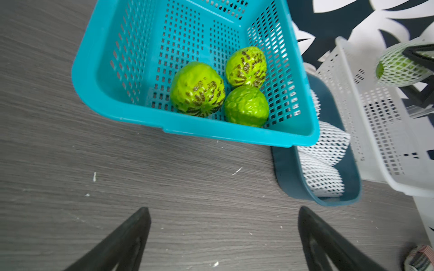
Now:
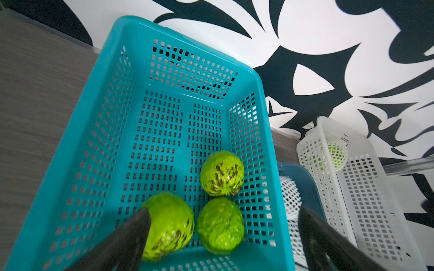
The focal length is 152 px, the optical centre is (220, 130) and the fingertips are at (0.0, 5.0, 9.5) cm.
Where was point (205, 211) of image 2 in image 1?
[232, 92]
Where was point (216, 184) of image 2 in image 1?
[242, 69]
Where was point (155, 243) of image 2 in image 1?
[195, 85]
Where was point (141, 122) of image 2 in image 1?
[167, 24]
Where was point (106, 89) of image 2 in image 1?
out of view
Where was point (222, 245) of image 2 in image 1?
[251, 110]
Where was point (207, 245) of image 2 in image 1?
[236, 117]
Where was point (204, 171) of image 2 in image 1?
[229, 61]
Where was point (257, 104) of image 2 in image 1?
[279, 13]
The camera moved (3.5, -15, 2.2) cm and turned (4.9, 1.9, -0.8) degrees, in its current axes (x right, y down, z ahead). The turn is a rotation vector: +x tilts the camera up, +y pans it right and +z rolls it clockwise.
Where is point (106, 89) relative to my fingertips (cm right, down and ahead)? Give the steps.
Match in image 1: out of view, so can't triangulate
Depth by eye ~ 18.3 cm
Right of the camera ~ -13.9 cm
Down from the camera ~ -4.6 cm
From the fingertips = (right, down, depth) - fingertips = (-13.9, -4.6, 18.3) - (0.0, 5.0, 9.5) = (-13.9, -9.6, 8.8) cm
Would the fingertips close on that exact spot? no
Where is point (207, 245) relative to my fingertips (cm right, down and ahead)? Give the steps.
Match in image 1: (236, 117)
Lens distortion: small
Corrected for the turn = (236, 117) rotated by (-4.9, -1.9, 0.8) degrees = (231, 130)
Disparity in y = 130 - 245 = -115 px
Pixels from centre = 130 - 130 = 0 px
Depth = (focal length * move down - pixels from centre * move ahead) / disparity = (152 * (-15) - 0 * 2.2) / (-115) = (-2280 - 0) / (-115) = -2280 / (-115) = 19.8 cm
Right of the camera ~ -1.7 cm
Down from the camera ~ 14.1 cm
From the fingertips = (right, down, depth) - fingertips = (-1.7, 14.1, 19.8) - (0.0, 5.0, 9.5) = (-1.7, 9.1, 10.3) cm
Would the fingertips close on that exact spot? no
